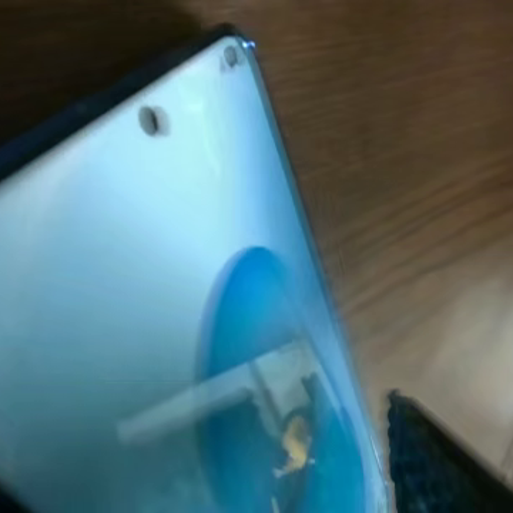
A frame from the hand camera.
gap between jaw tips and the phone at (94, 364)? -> 0.043 m
